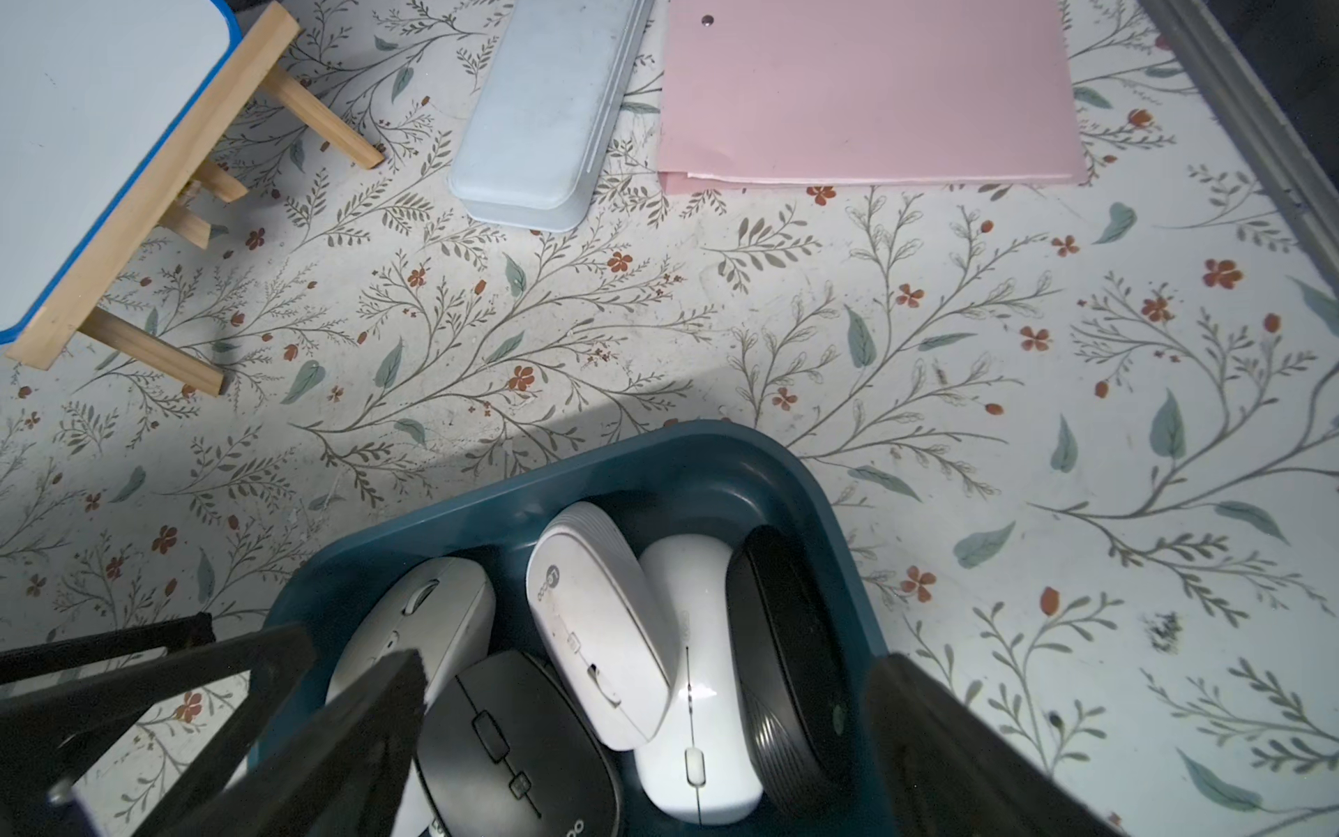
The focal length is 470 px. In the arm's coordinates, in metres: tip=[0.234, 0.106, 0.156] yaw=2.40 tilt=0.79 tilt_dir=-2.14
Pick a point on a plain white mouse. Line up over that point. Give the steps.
Plain white mouse: at (696, 752)
Where the gripper would land: (693, 625)
Offset right in the picture ~ -0.001 m
Offset up in the picture ~ -0.044 m
Picture right, in the arm's axes = (cos(yaw), sin(yaw)) = (cos(2.40), sin(2.40)) = (-0.737, 0.675)
Picture up, in the arm's axes = (-sin(yaw), cos(yaw)) = (-0.675, -0.737)
Move = offset right * picture right + offset up * picture up = -0.001 * (-0.737, 0.675) + (-0.044) * (-0.675, -0.737) = (0.030, 0.032) m
Target = tip + move = (0.234, 0.106) + (0.030, 0.032) = (0.264, 0.138) m
Distance to move = sqrt(0.030**2 + 0.032**2) = 0.044 m
Already lined up (within 0.02 m)? 0.044 >= 0.02, so no
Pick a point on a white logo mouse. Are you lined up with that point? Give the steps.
White logo mouse: at (593, 630)
Where the gripper would land: (693, 625)
Offset right in the picture ~ -0.038 m
Offset up in the picture ~ -0.001 m
Picture right, in the arm's axes = (cos(yaw), sin(yaw)) = (cos(2.40), sin(2.40)) = (-0.737, 0.675)
Picture up, in the arm's axes = (-sin(yaw), cos(yaw)) = (-0.675, -0.737)
Move = offset right * picture right + offset up * picture up = -0.038 * (-0.737, 0.675) + (-0.001) * (-0.675, -0.737) = (0.029, -0.025) m
Target = tip + move = (0.234, 0.106) + (0.029, -0.025) = (0.263, 0.081) m
Distance to move = sqrt(0.029**2 + (-0.025)**2) = 0.038 m
Lined up (within 0.02 m)? 0.038 >= 0.02, so no
